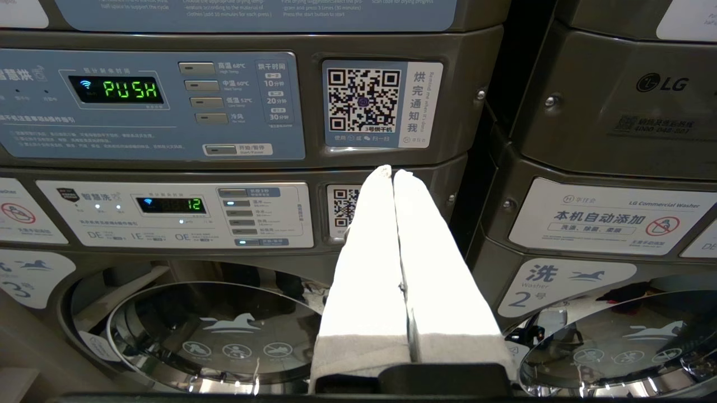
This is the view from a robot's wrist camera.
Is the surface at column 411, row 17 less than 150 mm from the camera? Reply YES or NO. NO
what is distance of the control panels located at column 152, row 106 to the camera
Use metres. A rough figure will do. 0.31
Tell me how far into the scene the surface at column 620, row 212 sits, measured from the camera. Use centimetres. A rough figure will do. 41
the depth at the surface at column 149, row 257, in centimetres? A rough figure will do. 46
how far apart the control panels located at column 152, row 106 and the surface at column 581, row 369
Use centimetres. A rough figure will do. 85
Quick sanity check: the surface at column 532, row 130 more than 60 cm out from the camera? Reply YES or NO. NO
